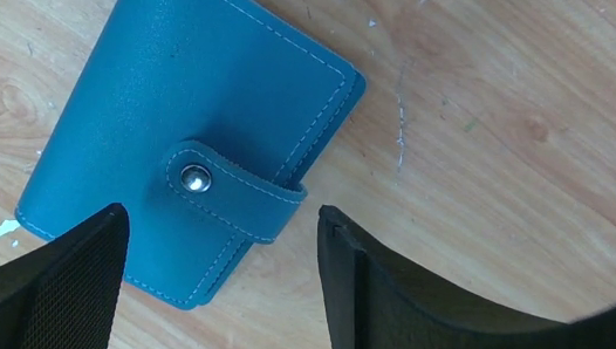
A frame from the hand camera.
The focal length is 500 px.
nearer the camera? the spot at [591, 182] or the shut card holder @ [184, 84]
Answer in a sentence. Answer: Weighing the spot at [591, 182] against the shut card holder @ [184, 84] for camera distance, the nearer is the shut card holder @ [184, 84].
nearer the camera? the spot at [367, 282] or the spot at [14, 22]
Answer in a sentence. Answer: Weighing the spot at [367, 282] against the spot at [14, 22] for camera distance, the nearer is the spot at [367, 282].
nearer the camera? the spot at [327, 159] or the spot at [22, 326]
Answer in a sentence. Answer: Weighing the spot at [327, 159] against the spot at [22, 326] for camera distance, the nearer is the spot at [22, 326].
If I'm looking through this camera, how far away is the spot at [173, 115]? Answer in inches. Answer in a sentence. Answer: The range from the camera to the spot at [173, 115] is 5.9 inches.
